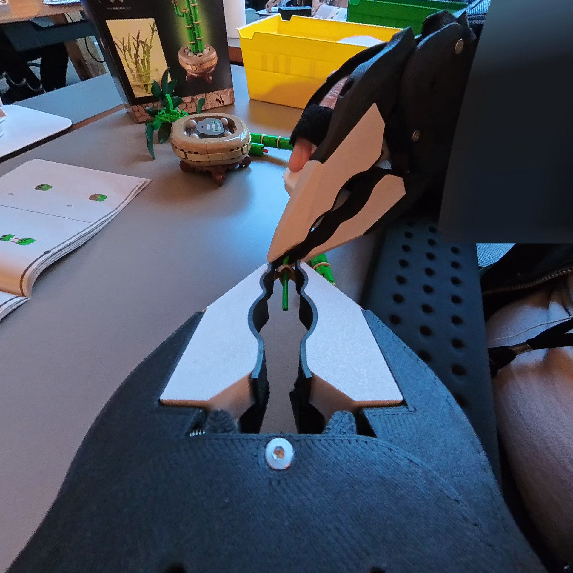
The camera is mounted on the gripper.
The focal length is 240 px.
the point at column 89, row 279 z-depth: 22.2 centimetres
the point at column 516, row 292 z-depth: 29.3 centimetres
the point at column 381, row 194 z-depth: 15.5 centimetres
the point at column 20, row 351 z-depth: 18.1 centimetres
